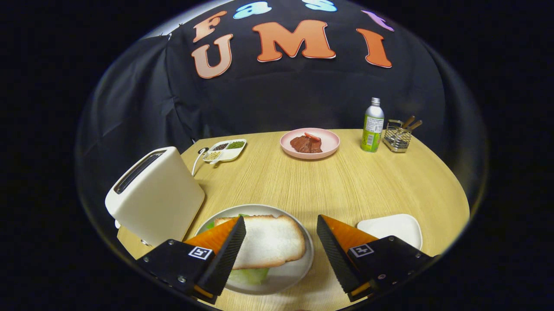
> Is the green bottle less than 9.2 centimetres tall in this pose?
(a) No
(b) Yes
a
